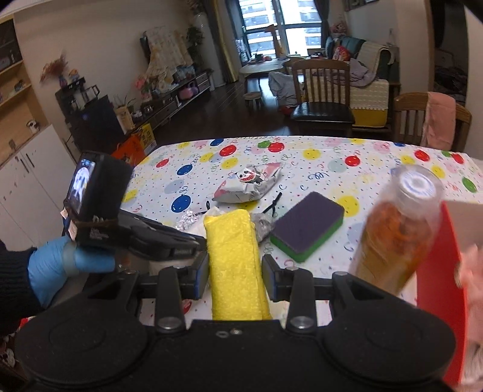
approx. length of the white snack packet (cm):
10.9
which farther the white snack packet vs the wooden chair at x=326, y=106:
wooden chair
